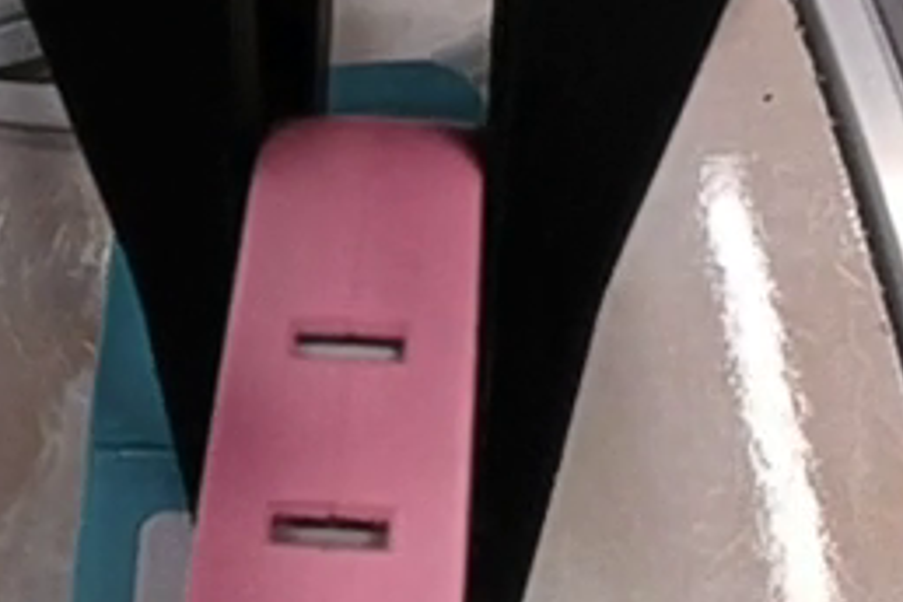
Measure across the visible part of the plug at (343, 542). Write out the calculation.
Physical span ≈ 1.6 cm
Edge pixels: (195, 530), (463, 553)
Apparent span = √((463 − 195)² + (553 − 530)²) = 269 px
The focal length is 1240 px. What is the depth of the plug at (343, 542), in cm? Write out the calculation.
Depth = focal length × physical span / apparent span = 1240 × 1.6 / 269 = 7.4 cm
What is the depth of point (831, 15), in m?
0.201
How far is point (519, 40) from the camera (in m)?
0.086
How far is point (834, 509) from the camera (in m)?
0.150
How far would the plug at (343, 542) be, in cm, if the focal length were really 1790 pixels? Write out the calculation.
Depth = focal length × physical span / apparent span = 1790 × 1.6 / 269 = 10.6 cm
